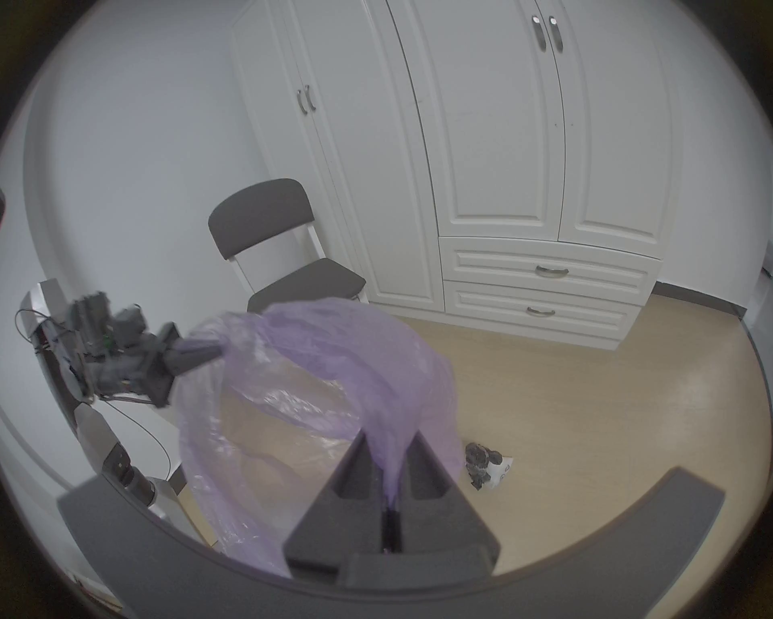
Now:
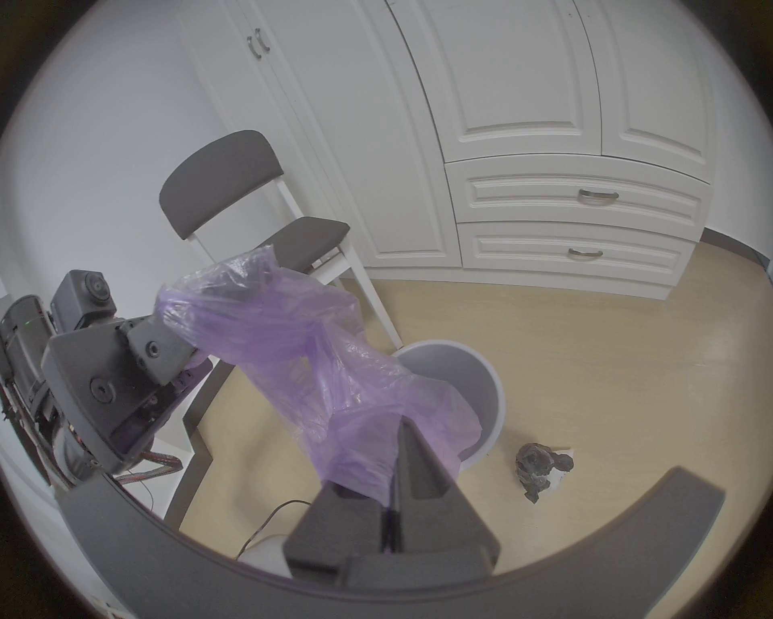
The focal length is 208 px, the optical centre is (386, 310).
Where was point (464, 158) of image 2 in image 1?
[453, 235]
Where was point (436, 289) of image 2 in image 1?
[423, 326]
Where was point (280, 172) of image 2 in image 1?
[312, 218]
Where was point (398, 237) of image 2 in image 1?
[397, 283]
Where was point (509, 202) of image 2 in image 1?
[483, 269]
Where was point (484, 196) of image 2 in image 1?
[465, 263]
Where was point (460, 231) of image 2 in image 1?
[445, 286]
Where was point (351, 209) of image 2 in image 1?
[363, 256]
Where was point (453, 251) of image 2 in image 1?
[439, 299]
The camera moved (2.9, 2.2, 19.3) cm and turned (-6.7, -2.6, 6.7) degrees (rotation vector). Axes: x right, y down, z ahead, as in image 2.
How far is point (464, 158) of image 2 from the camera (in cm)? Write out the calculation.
Match in image 1: (453, 235)
Lens distortion: too large to triangulate
Estimated depth: about 44.3 cm
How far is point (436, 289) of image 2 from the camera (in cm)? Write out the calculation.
Match in image 1: (423, 326)
Lens distortion: small
With the camera's turn undone = (423, 326) rotated by (6.7, 2.6, -6.7) degrees = (433, 297)
Shift in y = 297 - 289 = 8 px, too small to triangulate
Estimated depth: about 81.8 cm
